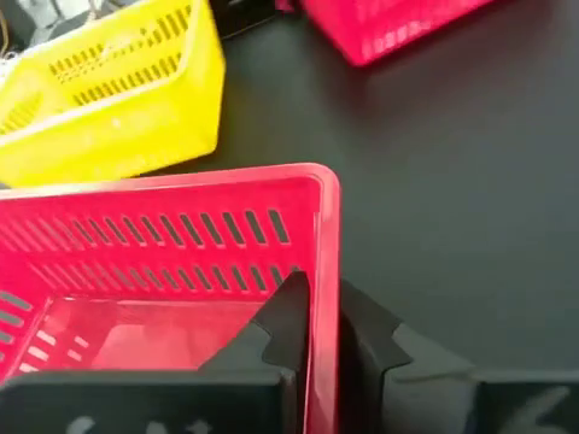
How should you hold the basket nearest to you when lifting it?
Firmly by the rim, keeping it level.
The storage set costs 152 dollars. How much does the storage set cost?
The storage set costs 152 dollars.
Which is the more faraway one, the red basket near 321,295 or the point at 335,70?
the point at 335,70
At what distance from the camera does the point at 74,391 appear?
0.034 m
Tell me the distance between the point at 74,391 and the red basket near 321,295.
0.052 m
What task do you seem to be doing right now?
You seem to be gripping a basket by its edge, perhaps to move it.
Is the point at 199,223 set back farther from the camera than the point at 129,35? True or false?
false
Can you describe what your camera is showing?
Your gripper is at the rim of a pinkish-red plastic basket on a dark surface, with a yellow basket and another pinkish-red container further back.
